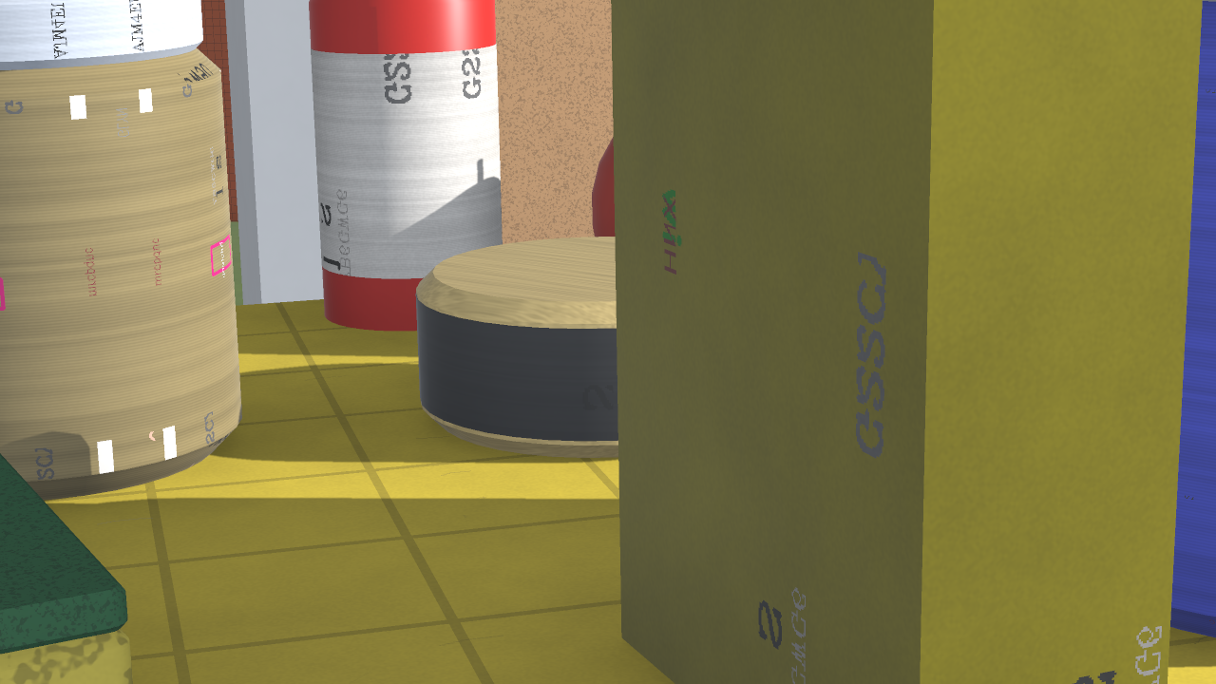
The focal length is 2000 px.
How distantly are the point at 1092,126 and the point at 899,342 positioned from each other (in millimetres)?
34

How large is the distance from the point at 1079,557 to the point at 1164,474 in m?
0.015

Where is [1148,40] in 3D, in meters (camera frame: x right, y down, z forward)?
(0.064, -0.036, 0.238)

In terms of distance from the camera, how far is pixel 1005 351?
240mm

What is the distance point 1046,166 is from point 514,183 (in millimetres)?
1586

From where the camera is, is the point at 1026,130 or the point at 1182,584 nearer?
the point at 1026,130

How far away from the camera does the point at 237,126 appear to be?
8.700 feet

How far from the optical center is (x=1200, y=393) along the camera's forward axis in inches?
12.58

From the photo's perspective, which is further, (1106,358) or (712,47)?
(712,47)

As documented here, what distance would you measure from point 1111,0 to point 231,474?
25.1 centimetres

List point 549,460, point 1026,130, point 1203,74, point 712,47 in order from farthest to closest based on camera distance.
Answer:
point 549,460
point 1203,74
point 712,47
point 1026,130

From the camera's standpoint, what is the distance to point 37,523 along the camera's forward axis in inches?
11.63

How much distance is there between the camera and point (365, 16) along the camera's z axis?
1.780 ft

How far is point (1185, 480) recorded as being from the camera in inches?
12.76

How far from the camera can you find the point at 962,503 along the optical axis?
0.242 m

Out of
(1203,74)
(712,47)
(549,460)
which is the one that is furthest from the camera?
(549,460)

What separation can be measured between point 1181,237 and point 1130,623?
1.97 inches

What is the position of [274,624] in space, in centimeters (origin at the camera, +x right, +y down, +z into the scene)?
(-5.8, 4.9, 34.6)

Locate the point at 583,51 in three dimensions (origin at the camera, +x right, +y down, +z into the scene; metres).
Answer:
(-0.022, -0.261, 1.802)

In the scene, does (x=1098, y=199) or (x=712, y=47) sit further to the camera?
(x=712, y=47)

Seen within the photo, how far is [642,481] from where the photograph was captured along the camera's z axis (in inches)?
12.57

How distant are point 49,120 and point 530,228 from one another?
143.3 centimetres

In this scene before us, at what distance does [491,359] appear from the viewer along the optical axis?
0.437m
